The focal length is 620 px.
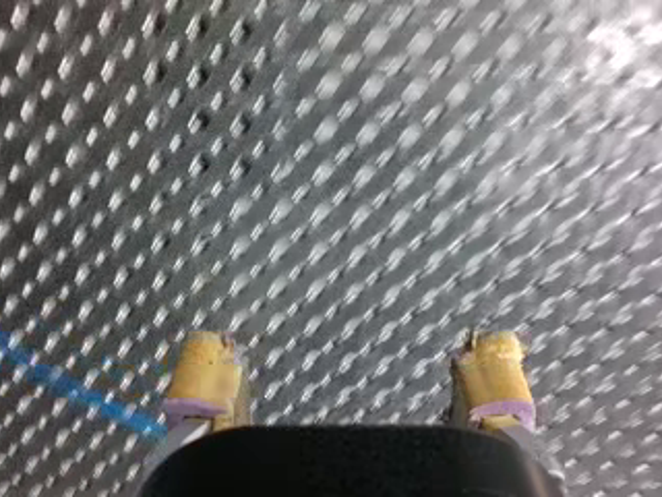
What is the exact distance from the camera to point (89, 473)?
0.364 m

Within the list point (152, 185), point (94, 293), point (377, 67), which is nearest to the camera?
point (377, 67)

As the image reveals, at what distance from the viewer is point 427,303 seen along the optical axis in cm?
31.8

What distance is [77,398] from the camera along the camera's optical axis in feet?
1.145

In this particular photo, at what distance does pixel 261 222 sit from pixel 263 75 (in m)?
0.070

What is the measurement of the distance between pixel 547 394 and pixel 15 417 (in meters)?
0.296

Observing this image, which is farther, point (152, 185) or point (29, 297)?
point (29, 297)

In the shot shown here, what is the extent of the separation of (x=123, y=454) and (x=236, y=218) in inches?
6.27

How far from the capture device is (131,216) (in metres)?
0.313

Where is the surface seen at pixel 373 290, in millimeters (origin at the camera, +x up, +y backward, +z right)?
(-22, -318, 22)

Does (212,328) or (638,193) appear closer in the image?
(638,193)

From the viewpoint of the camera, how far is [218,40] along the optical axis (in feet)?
0.934

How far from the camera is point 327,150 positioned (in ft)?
0.974

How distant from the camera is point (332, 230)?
1.014ft

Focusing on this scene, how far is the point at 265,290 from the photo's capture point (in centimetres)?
32.1

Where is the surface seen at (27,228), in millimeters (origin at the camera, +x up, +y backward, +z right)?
(10, -319, -153)

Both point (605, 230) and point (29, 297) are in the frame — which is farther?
point (29, 297)

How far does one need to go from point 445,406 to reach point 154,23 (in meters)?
0.240

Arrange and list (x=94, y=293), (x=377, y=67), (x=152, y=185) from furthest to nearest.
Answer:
(x=94, y=293) > (x=152, y=185) > (x=377, y=67)

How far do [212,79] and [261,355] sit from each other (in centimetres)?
14.2

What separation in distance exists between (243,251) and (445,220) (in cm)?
10.3

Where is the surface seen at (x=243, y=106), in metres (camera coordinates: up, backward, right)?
(0.066, -0.293, -0.041)

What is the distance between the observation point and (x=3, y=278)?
0.329m
